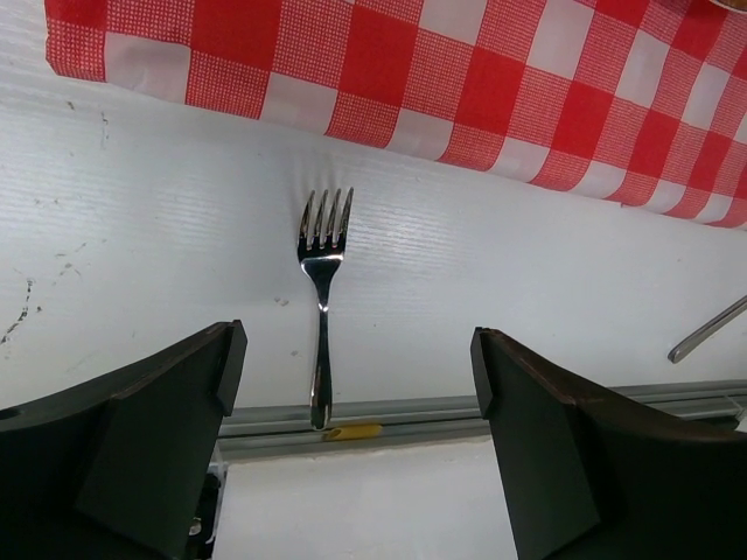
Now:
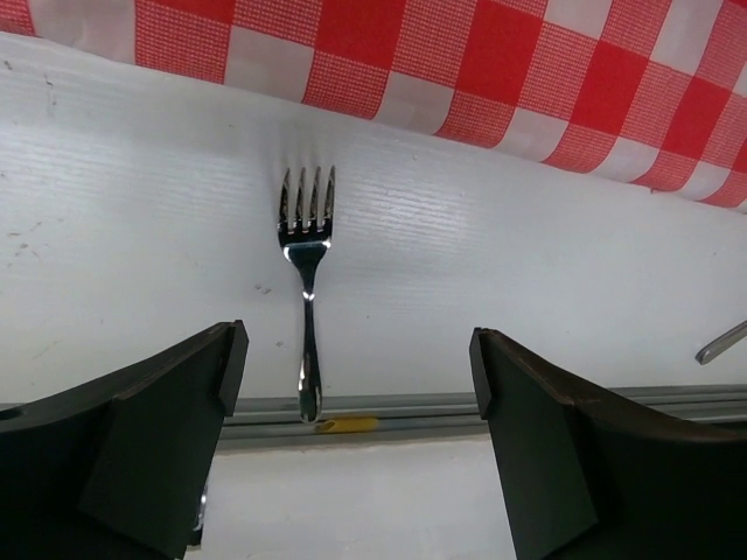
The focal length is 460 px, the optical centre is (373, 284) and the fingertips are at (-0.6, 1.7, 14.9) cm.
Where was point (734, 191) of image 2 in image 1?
[691, 205]
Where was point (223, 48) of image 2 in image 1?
[262, 90]
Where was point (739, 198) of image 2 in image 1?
[696, 211]
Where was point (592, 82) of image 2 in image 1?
[568, 115]
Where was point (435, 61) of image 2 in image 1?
[438, 99]
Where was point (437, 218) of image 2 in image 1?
[437, 233]
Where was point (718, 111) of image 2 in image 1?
[671, 137]
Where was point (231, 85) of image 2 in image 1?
[266, 121]
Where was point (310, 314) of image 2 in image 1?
[324, 324]
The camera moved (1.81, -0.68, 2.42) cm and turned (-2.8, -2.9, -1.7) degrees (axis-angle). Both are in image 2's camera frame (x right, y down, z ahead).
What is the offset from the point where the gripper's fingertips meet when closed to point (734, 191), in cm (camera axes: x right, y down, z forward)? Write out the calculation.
Same point in image 1: (691, 205)
Lens distortion: small
Corrected for the turn = (691, 205) rotated by (2.8, 2.9, 1.7) degrees = (733, 188)
Disparity in y = 188 - 191 = -3 px, too small to triangulate
Estimated depth ≈ 25.2 cm
Right of the camera ≈ 20.1 cm
Down from the camera ≈ -5.1 cm
Offset = (right, down, depth) - fingertips = (20.1, -5.1, 25.2) - (-0.6, 1.7, 14.9) = (20.7, -6.8, 10.3) cm
Between the fingers? no
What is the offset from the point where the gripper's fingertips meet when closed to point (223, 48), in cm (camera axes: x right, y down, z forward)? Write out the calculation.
Same point in image 1: (262, 90)
Lens distortion: small
Corrected for the turn = (262, 90) rotated by (2.8, 2.9, 1.7) degrees = (290, 62)
Disparity in x = 290 - 223 = 67 px
Pixels from centre = 290 - 373 = -83 px
Depth = (focal length · move right - pixels from centre · move ahead) / disparity = (460 · 1.81 - (-83) · 2.42) / 67 = (832.6 - (-200.86)) / 67 = 1033.46 / 67 = 15.4 cm
Right of the camera = (x - centre x) · depth / focal length = (223 - 373) · 15.4 / 460 = -5.0 cm
Down from the camera = (y - centre y) · depth / focal length = (48 - 284) · 15.4 / 460 = -7.9 cm
Offset = (right, down, depth) - fingertips = (-5.0, -7.9, 15.4) - (-0.6, 1.7, 14.9) = (-4.4, -9.6, 0.5) cm
Between the fingers? no
